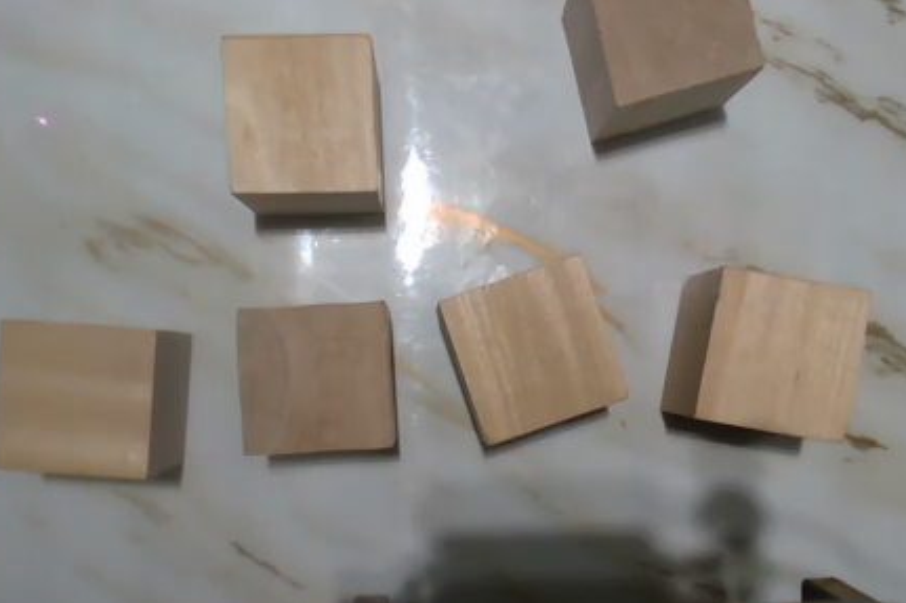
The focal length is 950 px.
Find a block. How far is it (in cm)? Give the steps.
Location: (768, 341)
Edges: (752, 427), (780, 276)
Size in pixels = √((780 - 752)² + (427 - 276)²) = 154 px
Real size ≈ 5.9 cm
Distance = focal length × real size / size in pixels = 950 × 5.9 / 154 = 36.4 cm
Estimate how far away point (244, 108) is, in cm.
36.7
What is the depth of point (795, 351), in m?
0.365
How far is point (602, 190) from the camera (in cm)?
42.6
